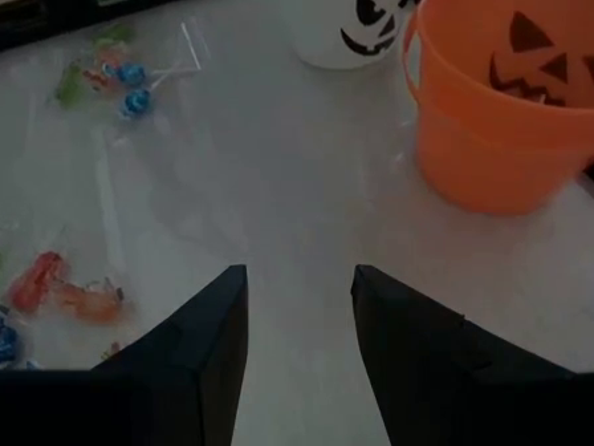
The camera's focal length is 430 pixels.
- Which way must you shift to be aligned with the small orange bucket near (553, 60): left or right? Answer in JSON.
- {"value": "right"}
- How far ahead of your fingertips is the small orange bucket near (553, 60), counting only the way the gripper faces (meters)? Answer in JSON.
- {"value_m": 0.235}
